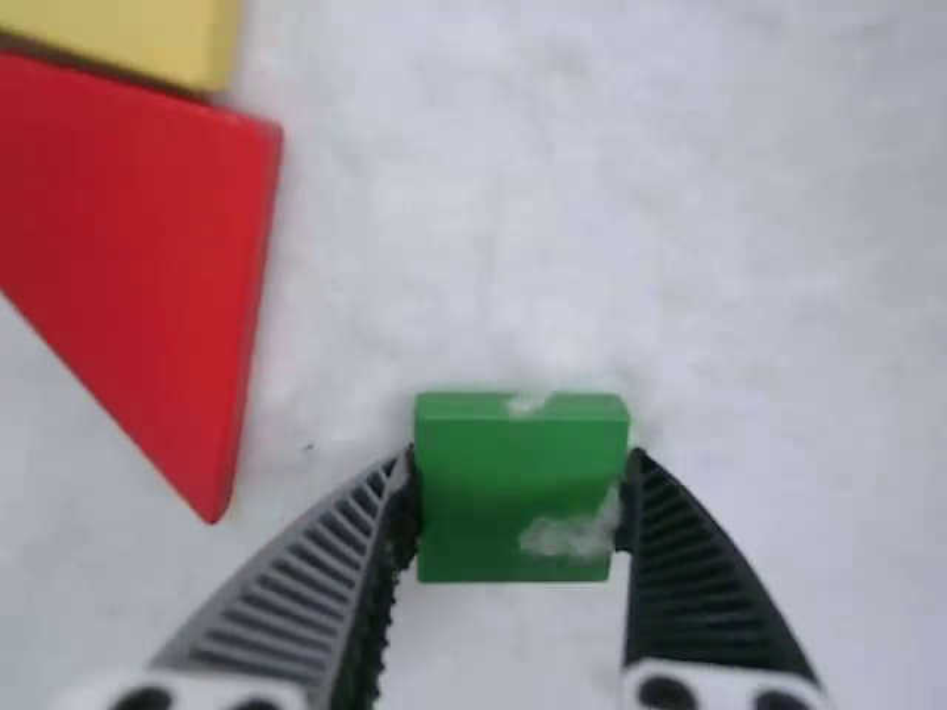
**Does the red triangle need to be pushed right or left to be horizontally centred in the photo?
[A] left
[B] right**
[B] right

**In the frame, is the thick green square to the right or to the left of the red triangle?
[A] left
[B] right**
[B] right

**in the picture, is the thick green square down or up relative to the red triangle?
[A] up
[B] down**
[B] down

**Robot gripper fingers open to 0.02 metres: is the thick green square too wide to fit between them?
[A] Yes
[B] No**
[A] Yes

